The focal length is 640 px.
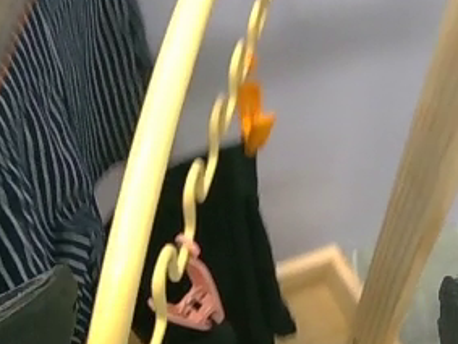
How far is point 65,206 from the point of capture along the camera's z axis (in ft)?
0.989

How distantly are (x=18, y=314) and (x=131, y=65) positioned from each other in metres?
0.328

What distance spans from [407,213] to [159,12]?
23.6 centimetres

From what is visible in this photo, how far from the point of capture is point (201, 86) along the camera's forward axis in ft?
1.738

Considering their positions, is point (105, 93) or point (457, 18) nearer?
point (457, 18)

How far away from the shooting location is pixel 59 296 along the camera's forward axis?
0.140 meters

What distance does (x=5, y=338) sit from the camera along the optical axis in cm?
11.3

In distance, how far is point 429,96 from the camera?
408mm

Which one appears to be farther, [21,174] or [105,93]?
[105,93]

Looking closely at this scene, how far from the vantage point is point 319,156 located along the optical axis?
63.2 cm

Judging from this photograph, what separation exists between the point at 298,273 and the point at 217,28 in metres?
0.297

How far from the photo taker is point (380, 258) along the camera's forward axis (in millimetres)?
535

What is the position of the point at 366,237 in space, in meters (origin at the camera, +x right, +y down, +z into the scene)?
(0.167, 0.080, 0.755)

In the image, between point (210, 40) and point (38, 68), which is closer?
point (38, 68)

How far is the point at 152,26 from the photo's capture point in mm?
477

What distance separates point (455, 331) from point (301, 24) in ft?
1.364

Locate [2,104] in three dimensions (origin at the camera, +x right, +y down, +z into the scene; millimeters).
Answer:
(-81, -24, 235)
